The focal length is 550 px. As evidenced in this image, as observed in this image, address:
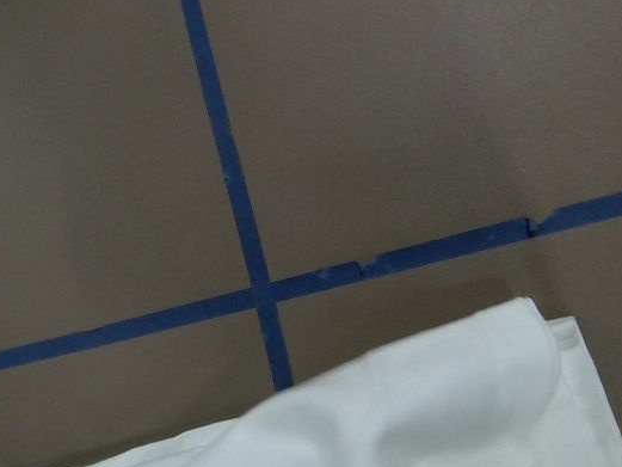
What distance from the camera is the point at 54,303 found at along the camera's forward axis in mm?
288

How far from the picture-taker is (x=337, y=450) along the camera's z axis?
8.47 inches

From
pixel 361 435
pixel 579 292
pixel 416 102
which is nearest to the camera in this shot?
pixel 361 435

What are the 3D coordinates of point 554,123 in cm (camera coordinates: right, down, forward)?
(10.7, -4.8, 24.5)

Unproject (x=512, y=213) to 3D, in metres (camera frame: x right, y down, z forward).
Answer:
(0.089, -0.009, 0.245)

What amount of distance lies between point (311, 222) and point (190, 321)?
0.077 metres

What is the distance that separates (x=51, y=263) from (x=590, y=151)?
0.267m

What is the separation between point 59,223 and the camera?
0.291 meters

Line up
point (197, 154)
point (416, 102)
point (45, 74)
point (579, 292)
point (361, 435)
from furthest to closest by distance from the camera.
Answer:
1. point (45, 74)
2. point (197, 154)
3. point (416, 102)
4. point (579, 292)
5. point (361, 435)

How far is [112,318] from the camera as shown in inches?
11.01

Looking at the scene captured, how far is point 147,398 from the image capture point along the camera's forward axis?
27.2 cm

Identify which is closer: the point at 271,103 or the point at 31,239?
the point at 271,103

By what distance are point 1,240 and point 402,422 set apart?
23.2 cm

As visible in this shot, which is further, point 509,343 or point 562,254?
point 562,254

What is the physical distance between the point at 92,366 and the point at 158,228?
78 mm

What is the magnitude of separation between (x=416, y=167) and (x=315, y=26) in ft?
0.285

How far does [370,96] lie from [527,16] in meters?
0.077

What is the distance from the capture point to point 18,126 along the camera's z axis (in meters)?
0.302

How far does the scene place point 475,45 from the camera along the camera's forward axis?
0.838 feet

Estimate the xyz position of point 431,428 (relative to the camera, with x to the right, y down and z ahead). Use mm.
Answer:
(46, 75, 213)

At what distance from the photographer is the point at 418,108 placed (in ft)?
0.846

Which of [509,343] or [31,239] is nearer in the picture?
[509,343]

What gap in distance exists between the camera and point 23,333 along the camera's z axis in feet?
0.950
